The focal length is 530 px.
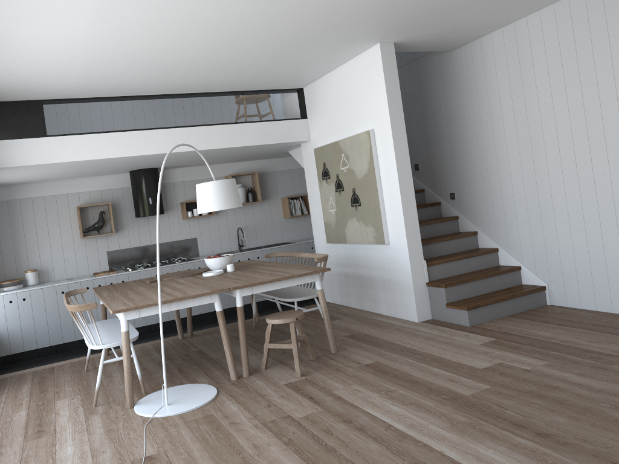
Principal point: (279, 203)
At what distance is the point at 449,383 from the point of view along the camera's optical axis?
3609mm

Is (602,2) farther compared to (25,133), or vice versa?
(25,133)

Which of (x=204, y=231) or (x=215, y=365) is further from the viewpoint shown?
(x=204, y=231)

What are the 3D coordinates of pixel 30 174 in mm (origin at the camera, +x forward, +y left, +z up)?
(6457, 3001, 352)

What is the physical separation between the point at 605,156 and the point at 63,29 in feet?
14.9

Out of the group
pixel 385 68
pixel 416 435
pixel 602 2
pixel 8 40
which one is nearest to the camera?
pixel 416 435

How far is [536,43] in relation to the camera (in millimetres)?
5118

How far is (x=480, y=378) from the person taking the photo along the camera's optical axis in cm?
363

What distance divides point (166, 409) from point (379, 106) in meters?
3.52

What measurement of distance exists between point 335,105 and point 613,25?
9.34 ft

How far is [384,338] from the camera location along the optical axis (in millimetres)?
4948

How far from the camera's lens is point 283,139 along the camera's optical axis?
685 centimetres

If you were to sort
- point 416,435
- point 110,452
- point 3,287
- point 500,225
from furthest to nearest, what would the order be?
point 3,287 → point 500,225 → point 110,452 → point 416,435

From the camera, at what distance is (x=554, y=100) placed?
5.02 m

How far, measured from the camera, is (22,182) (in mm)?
7252

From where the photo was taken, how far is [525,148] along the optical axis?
5.38 metres

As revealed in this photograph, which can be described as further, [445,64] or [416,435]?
[445,64]

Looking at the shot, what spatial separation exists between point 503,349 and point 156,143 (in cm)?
421

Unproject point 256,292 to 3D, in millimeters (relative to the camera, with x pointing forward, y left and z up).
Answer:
(4501, 184, -748)

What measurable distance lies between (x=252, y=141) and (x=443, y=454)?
15.2 feet

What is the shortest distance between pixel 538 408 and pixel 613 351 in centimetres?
117

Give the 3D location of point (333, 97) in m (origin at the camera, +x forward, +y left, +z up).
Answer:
(6.32, -0.65, 1.25)

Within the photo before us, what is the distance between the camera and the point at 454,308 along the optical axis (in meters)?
5.09
